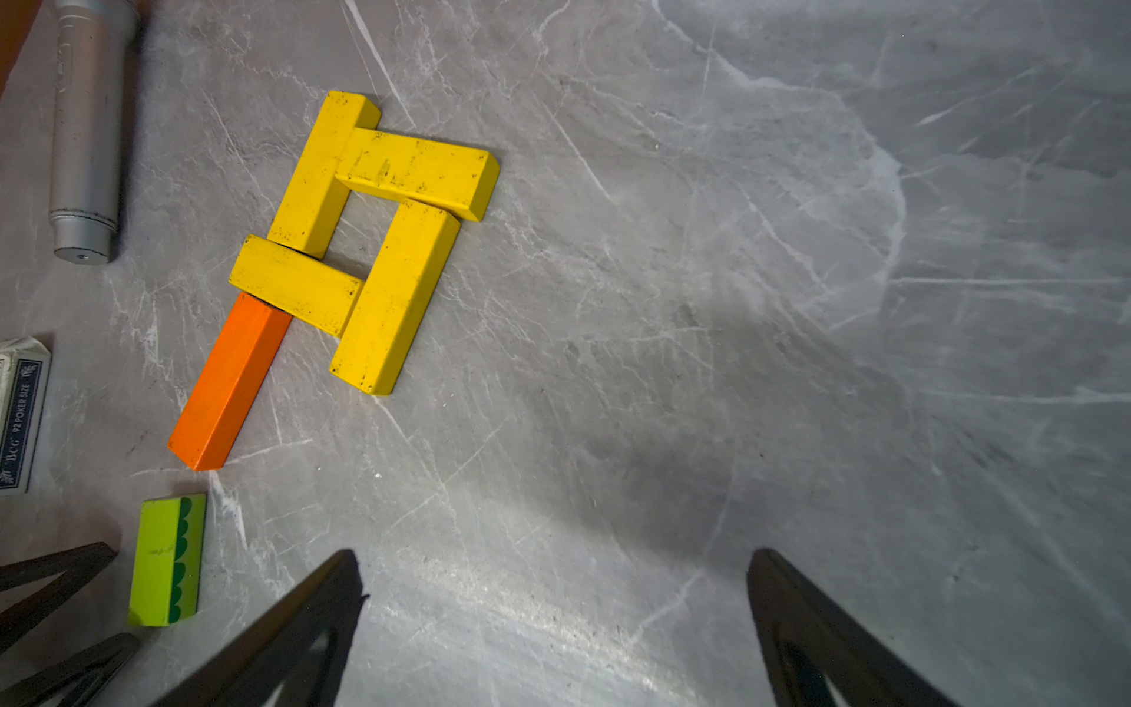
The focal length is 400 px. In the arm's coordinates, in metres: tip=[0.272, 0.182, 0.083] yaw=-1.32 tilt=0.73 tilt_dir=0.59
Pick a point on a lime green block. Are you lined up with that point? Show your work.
Lime green block: pixel (171, 534)
Spot straight below the gripper: (605, 519)
Gap right in the image: about -0.228 m
Gap up in the image: about -0.019 m
Image right, in the arm's axes = (cos(yaw), sin(yaw)) = (cos(-1.32), sin(-1.32)) = (0.248, -0.969)
Image up, in the arm's axes = (-sin(yaw), cos(yaw)) = (0.969, 0.248)
Move = gap right * image right + gap up * image up = -0.228 * (0.248, -0.969) + (-0.019) * (0.969, 0.248) = (-0.075, 0.216) m
Goal = tip + move = (0.272, 0.182) + (-0.075, 0.216) = (0.197, 0.398) m
Length of the move = sqrt((-0.075)^2 + 0.216^2) = 0.229 m
Lined up (within 0.02 m)? 0.229 >= 0.02, so no
